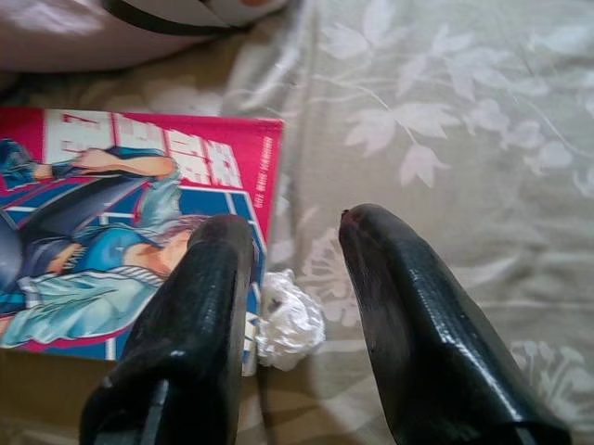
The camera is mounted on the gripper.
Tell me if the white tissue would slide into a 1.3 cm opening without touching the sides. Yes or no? no
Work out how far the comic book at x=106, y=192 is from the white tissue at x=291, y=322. 13.1 cm
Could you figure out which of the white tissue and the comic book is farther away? the comic book
